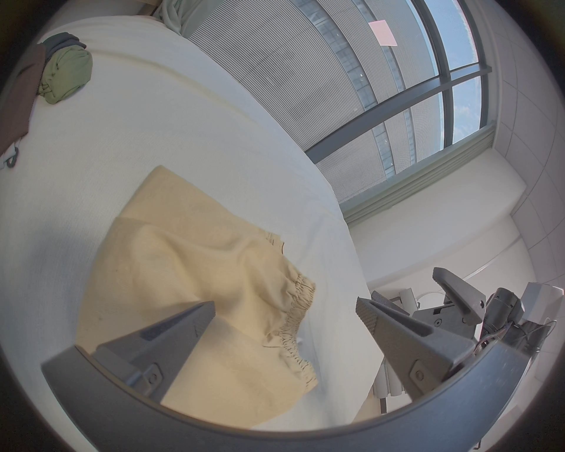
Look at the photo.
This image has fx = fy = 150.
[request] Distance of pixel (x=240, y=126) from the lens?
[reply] Somewhere near 0.378 metres.
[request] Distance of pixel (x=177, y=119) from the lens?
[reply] Somewhere near 0.196 metres.
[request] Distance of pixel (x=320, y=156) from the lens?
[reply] Somewhere near 1.207 metres.
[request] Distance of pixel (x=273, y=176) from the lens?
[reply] Somewhere near 0.403 metres.
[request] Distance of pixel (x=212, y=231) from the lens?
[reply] Somewhere near 0.136 metres.
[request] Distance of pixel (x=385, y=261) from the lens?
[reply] Somewhere near 1.533 metres.
